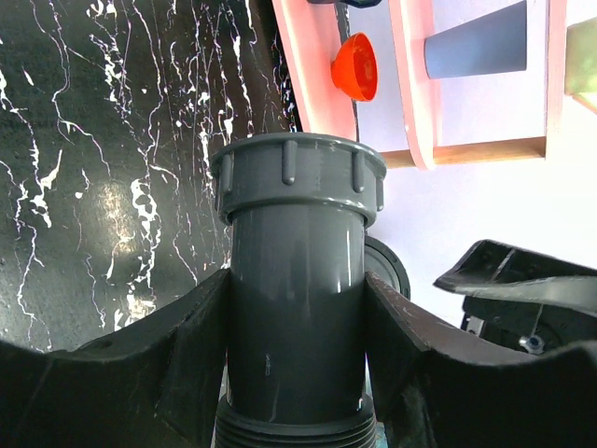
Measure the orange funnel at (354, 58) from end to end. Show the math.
True size: about 10.3 cm
Opposite edges: (354, 35), (354, 100)
Apparent size = 100 - 35 = 65 px
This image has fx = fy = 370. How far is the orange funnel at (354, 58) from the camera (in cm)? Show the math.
Depth = focal length * true size / apparent size = 370 * 10.3 / 65 = 58.6 cm
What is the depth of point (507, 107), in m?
0.712
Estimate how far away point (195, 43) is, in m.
0.419
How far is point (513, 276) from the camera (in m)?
0.244
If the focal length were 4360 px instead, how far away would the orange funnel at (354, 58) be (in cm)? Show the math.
Depth = focal length * true size / apparent size = 4360 * 10.3 / 65 = 690.9 cm
